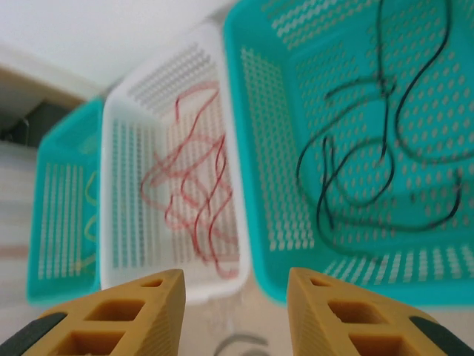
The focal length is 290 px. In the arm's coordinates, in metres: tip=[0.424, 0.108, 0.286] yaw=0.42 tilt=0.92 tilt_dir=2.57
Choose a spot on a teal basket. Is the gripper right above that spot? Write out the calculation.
Teal basket: at (394, 237)
Going straight down, the gripper lands at: (379, 263)
Offset right in the image: about 0.010 m
Offset up in the image: about 0.025 m
Image right, in the arm's axes = (cos(yaw), sin(yaw)) = (cos(0.42), sin(0.42)) = (0.913, 0.408)
Image up, in the arm's axes = (-sin(yaw), cos(yaw)) = (-0.408, 0.913)
Move = offset right * image right + offset up * image up = 0.010 * (0.913, 0.408) + 0.025 * (-0.408, 0.913) = (-0.001, 0.027) m
Goal = tip + move = (0.424, 0.108) + (-0.001, 0.027) = (0.423, 0.135) m
Length of the move = sqrt((-0.001)^2 + 0.027^2) = 0.027 m
Lined up (within 0.02 m)? 0.027 >= 0.02, so no
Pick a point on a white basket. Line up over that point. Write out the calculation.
White basket: at (170, 174)
Going straight down, the gripper lands at: (379, 263)
Offset right in the image: about -0.334 m
Offset up in the image: about 0.146 m
Image right, in the arm's axes = (cos(yaw), sin(yaw)) = (cos(0.42), sin(0.42)) = (0.913, 0.408)
Image up, in the arm's axes = (-sin(yaw), cos(yaw)) = (-0.408, 0.913)
Move = offset right * image right + offset up * image up = -0.334 * (0.913, 0.408) + 0.146 * (-0.408, 0.913) = (-0.365, -0.003) m
Goal = tip + move = (0.424, 0.108) + (-0.365, -0.003) = (0.059, 0.105) m
Length of the move = sqrt((-0.365)^2 + (-0.003)^2) = 0.365 m
Lined up to begin with (within 0.02 m)? 0.365 >= 0.02, so no
